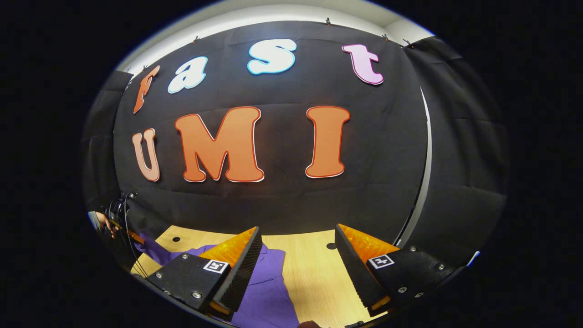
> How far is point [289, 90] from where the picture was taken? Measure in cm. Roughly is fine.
45
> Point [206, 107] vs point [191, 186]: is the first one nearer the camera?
Yes
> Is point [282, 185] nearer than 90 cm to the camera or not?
Yes
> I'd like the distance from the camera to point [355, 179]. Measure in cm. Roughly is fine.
60
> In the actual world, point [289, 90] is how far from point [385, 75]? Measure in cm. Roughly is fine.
50
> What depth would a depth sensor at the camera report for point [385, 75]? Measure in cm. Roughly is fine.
45
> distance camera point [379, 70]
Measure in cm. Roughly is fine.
44
